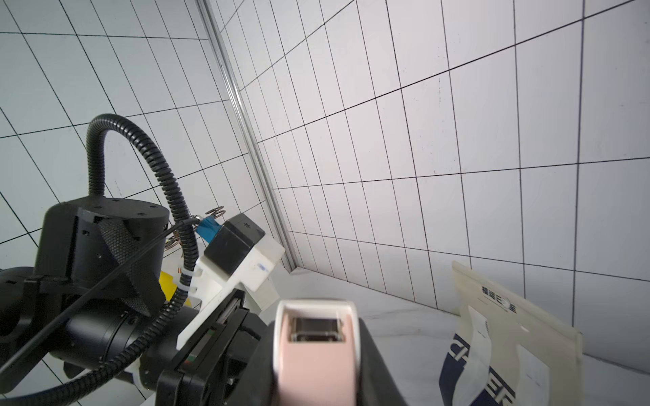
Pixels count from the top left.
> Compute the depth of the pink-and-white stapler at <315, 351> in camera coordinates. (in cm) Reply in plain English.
The camera sees the pink-and-white stapler at <315, 351> at a depth of 6.9 cm.
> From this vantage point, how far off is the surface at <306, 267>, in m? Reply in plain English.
The camera sees the surface at <306, 267> at a depth of 0.865 m.
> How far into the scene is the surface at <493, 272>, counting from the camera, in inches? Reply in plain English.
In camera coordinates, the surface at <493, 272> has a depth of 16.6 in.
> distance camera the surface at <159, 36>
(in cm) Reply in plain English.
The range from the camera to the surface at <159, 36> is 60.7 cm.
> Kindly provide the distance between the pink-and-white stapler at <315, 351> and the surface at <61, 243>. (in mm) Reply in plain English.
A straight line from the pink-and-white stapler at <315, 351> to the surface at <61, 243> would be 211 mm long.
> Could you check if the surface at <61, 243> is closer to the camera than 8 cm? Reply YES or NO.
NO
